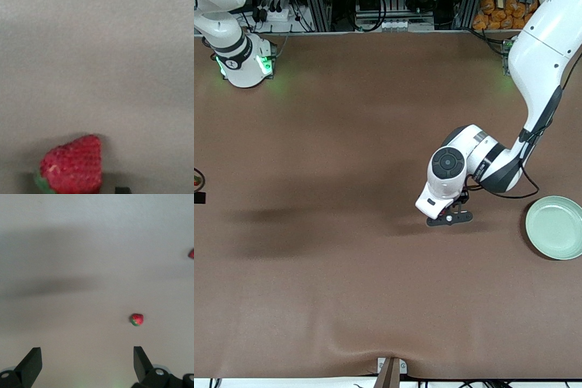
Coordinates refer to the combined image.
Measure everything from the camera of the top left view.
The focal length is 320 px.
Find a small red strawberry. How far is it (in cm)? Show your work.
Position in the image: (72, 170)
Opposite edges: (40, 189), (101, 164)
Size in pixels = sqrt((101 - 40)**2 + (189 - 164)**2) = 66 px
Actual size ~ 3.0 cm
Depth = focal length * actual size / size in pixels = 320 * 3.0 / 66 = 14.5 cm
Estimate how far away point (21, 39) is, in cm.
15.6
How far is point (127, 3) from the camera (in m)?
0.147
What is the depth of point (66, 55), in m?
0.155
